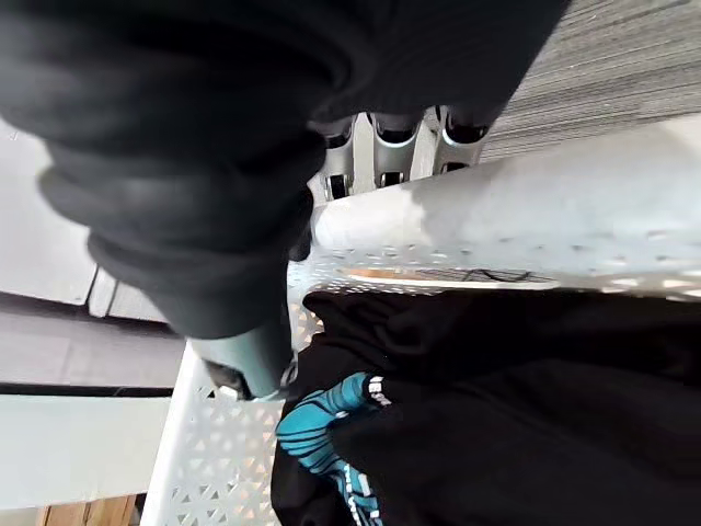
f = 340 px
Q: Between the point at (427, 221) and the point at (617, 22), which is further from where the shot was taken?
A: The point at (617, 22).
Q: Find the distance between the point at (444, 479) and the point at (477, 181). Give it in centimeters.
A: 15.7 cm.
Q: Check which of the point at (599, 492) and the point at (334, 328) is farther from the camera.
A: The point at (334, 328).
Q: What distance is the point at (477, 181) from the camera at? Give it in centimeters.
A: 10.1 cm.
Q: What's the camera depth reading for the point at (444, 479)? Give it in centimeters.
A: 18.2 cm.
